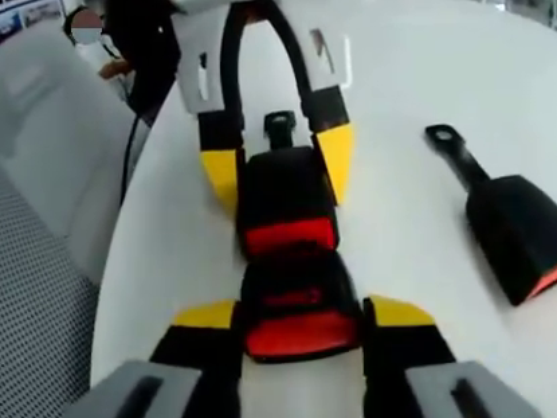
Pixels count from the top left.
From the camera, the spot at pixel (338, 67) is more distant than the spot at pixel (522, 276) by 43 millimeters.
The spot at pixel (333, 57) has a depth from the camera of 133 millimeters.
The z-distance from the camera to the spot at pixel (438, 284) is 125 millimeters.
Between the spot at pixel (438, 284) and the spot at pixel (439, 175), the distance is 84 millimeters.
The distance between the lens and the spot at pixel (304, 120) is 248 millimeters.
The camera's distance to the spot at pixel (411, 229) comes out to 151 millimeters.
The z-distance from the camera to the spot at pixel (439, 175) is 173 millimeters.
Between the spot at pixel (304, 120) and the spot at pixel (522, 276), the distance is 213 millimeters.
